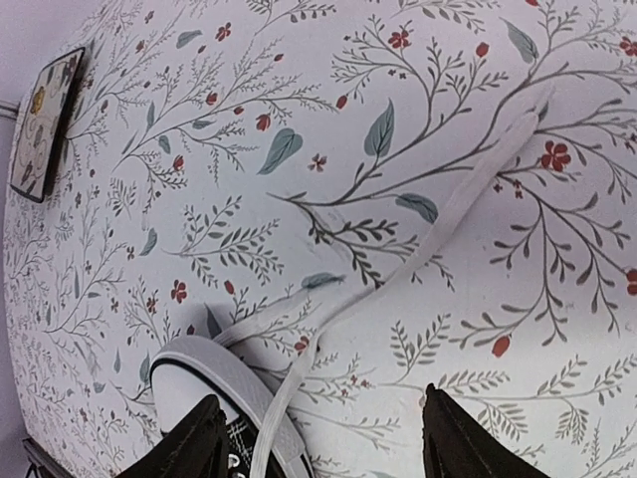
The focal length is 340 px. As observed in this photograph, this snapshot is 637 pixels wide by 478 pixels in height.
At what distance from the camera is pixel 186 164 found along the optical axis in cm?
22.8

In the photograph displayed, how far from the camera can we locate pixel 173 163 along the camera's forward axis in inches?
9.23

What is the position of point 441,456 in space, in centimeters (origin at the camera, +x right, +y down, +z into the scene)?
(3.4, 6.2, 7.8)

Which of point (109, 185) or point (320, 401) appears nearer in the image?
point (320, 401)

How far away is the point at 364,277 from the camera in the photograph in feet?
0.555

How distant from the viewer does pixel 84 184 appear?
300 millimetres

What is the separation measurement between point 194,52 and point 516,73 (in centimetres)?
23.5

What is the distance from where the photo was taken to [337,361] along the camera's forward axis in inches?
6.79

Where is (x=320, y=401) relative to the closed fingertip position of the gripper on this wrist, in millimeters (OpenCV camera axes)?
(-1, 40, 82)

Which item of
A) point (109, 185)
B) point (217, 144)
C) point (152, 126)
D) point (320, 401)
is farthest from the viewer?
point (109, 185)

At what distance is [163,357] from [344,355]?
110 mm

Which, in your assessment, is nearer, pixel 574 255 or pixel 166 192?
pixel 574 255

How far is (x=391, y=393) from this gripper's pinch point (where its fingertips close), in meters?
0.080

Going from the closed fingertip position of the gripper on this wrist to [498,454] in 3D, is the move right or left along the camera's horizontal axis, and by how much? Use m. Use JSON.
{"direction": "right", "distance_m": 0.037}

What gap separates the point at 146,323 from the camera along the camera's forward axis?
0.786ft

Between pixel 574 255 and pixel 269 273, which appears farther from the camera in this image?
pixel 269 273

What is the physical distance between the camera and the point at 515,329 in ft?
0.448

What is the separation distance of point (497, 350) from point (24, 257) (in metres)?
0.602

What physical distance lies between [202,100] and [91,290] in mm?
215

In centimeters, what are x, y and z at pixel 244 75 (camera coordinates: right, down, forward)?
(-5.2, -11.1, 21.2)

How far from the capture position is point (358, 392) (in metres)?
0.166

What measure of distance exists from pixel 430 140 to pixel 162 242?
0.195 meters

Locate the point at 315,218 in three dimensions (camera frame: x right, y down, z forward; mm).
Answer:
(-3, -10, 183)

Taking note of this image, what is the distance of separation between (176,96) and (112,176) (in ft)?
0.332

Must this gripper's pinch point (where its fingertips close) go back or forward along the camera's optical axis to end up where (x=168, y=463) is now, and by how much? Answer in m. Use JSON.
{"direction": "back", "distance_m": 0.036}

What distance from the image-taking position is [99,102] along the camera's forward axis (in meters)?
0.304

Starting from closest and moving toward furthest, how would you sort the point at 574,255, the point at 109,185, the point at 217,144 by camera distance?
the point at 574,255, the point at 217,144, the point at 109,185
